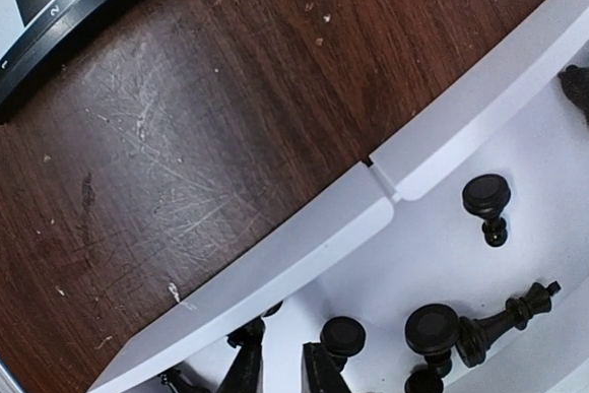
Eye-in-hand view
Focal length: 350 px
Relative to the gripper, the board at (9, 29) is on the left.
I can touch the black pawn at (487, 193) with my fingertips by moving 2.4 inches right, 1.8 inches up and 0.6 inches forward.
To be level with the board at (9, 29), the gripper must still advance 1.8 inches.
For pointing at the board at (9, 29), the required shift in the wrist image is up.
